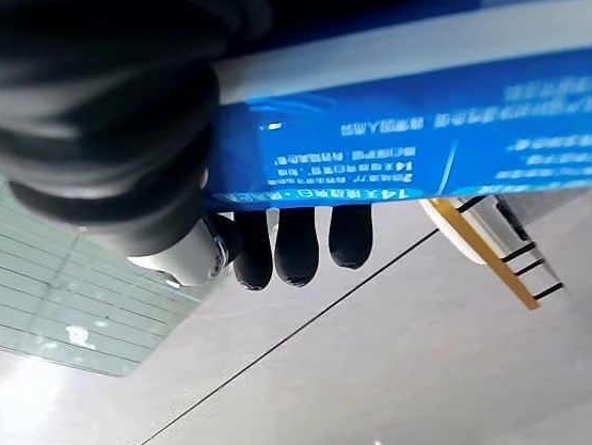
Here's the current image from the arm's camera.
[INFO] camera depth of the spot at 298,162 (metres): 0.082
[INFO] depth at the spot at 223,179 (metres): 0.088
[INFO] more distant: the spot at 89,212 or the spot at 334,167: spot at 334,167
[INFO] the spot at 389,153 depth estimate (metres): 0.079
